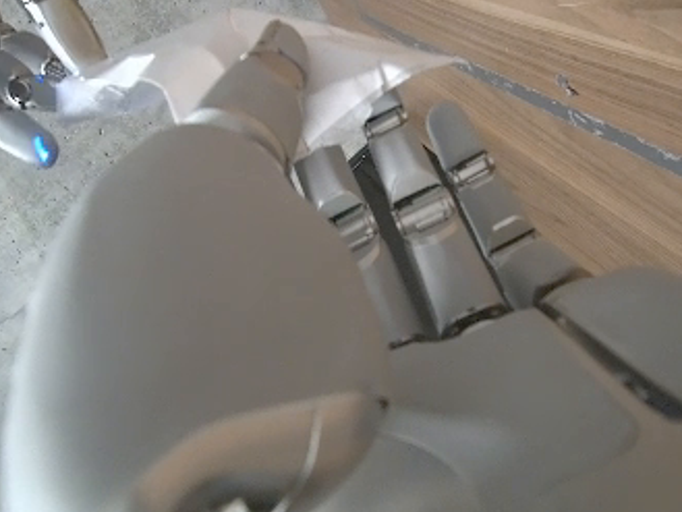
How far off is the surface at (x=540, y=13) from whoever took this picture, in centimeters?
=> 32.8
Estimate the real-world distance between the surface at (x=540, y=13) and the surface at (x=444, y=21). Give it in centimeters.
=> 15.2
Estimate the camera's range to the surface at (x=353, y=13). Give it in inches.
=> 28.1
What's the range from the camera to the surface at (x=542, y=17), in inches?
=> 13.0
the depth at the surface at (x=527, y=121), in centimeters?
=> 44.7
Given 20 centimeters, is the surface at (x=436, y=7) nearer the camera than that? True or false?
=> False
